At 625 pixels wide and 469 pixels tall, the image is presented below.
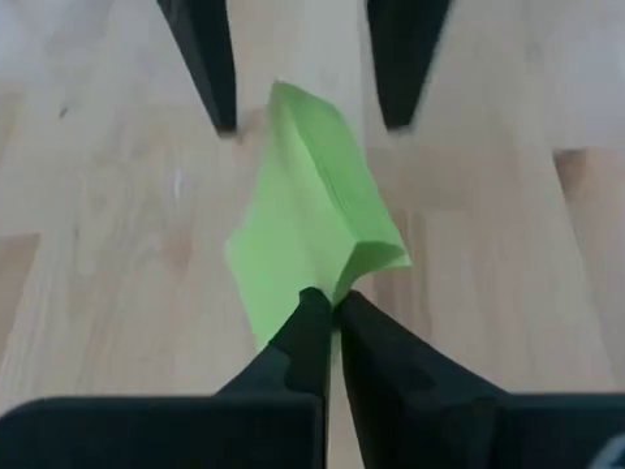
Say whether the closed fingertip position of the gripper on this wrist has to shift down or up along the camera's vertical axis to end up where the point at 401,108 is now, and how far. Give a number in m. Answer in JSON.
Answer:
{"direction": "up", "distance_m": 0.062}

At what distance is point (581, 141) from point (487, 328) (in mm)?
114

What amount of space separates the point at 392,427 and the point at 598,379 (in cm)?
14.9

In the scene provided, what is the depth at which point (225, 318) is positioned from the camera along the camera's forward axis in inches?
7.90

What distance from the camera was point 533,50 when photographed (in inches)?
9.88

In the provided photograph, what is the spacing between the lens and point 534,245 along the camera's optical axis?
198 millimetres

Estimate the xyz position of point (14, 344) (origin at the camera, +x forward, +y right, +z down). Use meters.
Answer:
(0.208, -0.152, 0.056)

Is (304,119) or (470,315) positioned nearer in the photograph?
(304,119)

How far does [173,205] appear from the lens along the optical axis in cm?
23.4

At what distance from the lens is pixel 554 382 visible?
6.75 inches

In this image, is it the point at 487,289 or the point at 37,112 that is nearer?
the point at 487,289

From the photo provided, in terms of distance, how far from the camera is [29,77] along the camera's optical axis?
30.2 centimetres

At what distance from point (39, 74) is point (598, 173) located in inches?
14.33

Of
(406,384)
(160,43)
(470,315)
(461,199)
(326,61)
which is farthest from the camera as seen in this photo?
(160,43)

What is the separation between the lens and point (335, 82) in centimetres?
26.0

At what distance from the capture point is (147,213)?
23.4 centimetres

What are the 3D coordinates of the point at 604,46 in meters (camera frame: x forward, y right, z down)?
(0.246, 0.167, -0.107)

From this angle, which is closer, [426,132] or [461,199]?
[461,199]

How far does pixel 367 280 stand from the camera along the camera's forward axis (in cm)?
20.0

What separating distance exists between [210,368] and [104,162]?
148 mm

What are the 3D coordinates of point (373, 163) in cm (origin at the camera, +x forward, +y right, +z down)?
(23.0, 3.2, -3.8)

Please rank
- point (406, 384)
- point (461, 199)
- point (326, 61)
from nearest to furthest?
point (406, 384) → point (461, 199) → point (326, 61)

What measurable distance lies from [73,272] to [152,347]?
0.220 feet

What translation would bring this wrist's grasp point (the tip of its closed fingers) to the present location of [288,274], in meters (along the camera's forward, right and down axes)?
(0.020, -0.014, -0.008)

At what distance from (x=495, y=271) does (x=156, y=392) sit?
16.4 cm

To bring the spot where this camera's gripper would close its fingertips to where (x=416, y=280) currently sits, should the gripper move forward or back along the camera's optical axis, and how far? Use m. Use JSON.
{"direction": "forward", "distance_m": 0.088}

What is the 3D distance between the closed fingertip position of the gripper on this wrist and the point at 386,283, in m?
0.093
